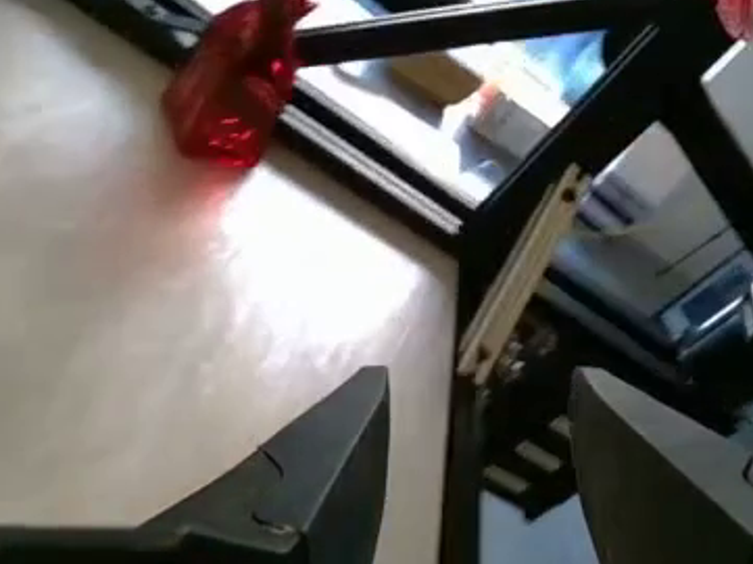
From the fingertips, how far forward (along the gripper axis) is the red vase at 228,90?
11.2 inches.
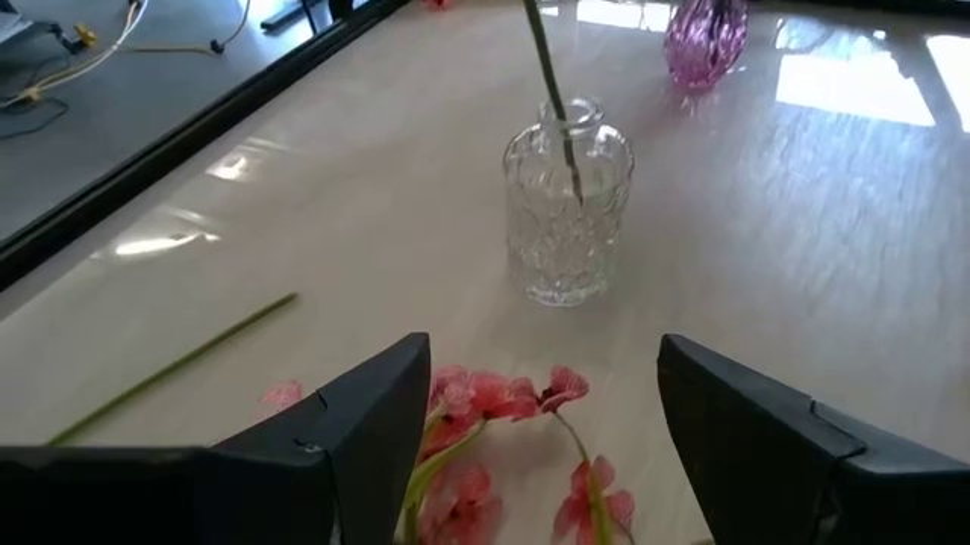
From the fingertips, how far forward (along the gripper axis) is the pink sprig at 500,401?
3.4 inches.
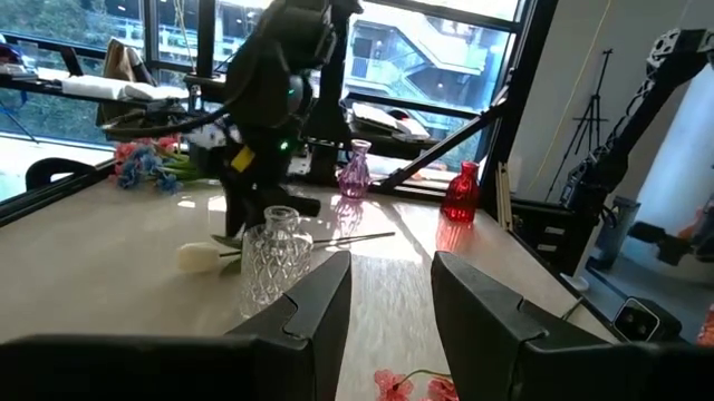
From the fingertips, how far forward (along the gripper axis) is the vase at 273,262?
7.4 inches.
